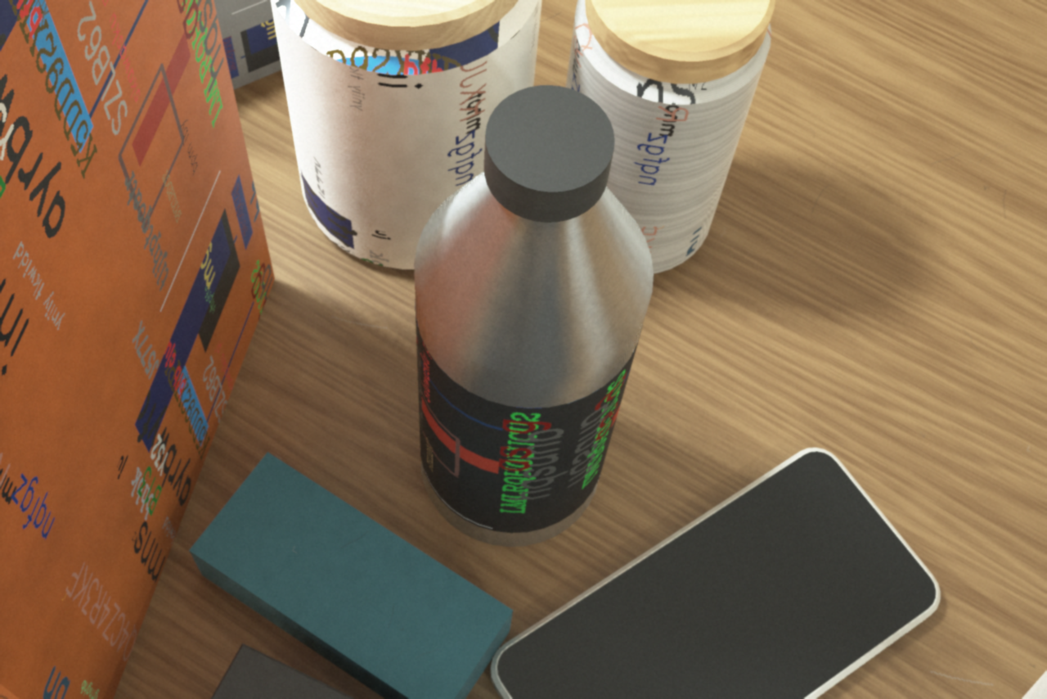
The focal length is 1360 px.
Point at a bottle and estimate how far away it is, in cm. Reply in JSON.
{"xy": [527, 322], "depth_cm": 34.2}
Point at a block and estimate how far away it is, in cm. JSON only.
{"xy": [350, 588], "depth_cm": 43.9}
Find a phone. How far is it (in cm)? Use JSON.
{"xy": [736, 602], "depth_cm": 46.3}
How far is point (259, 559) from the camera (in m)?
0.441
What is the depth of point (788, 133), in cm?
56.3
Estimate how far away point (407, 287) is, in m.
0.520
